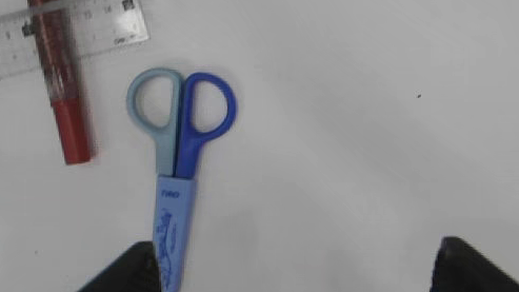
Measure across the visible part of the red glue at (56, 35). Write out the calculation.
True size ≈ 1.7 cm
Endpoints: (35, 40), (70, 33)
Apparent size = √((70 - 35)² + (40 - 33)²) = 36 px
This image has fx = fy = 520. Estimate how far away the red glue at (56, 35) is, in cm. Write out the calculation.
Distance from the camera = focal length · true size / apparent size = 520 · 1.7 / 36 = 24.6 cm
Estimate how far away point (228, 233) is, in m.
0.270
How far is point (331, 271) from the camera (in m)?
0.271
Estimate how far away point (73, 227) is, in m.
0.272
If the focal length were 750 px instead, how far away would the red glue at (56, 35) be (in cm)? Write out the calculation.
Distance from the camera = focal length · true size / apparent size = 750 · 1.7 / 36 = 35.4 cm
